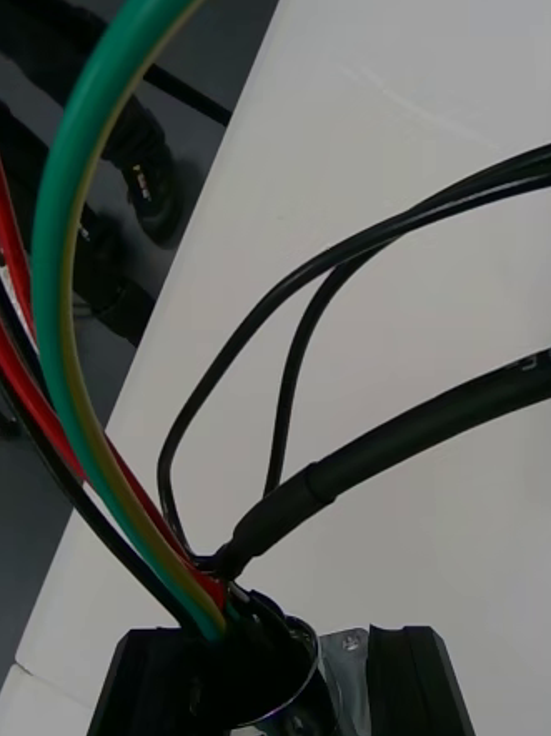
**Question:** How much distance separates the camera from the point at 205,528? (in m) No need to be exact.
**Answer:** 0.32 metres

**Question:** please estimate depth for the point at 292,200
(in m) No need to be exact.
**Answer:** 0.37 metres

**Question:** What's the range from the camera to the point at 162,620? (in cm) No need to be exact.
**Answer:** 32 centimetres

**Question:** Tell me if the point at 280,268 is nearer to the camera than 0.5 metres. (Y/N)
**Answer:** Y

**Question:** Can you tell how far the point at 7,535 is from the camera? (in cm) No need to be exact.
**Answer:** 102 centimetres

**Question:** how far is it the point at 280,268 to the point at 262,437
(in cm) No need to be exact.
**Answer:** 9 centimetres

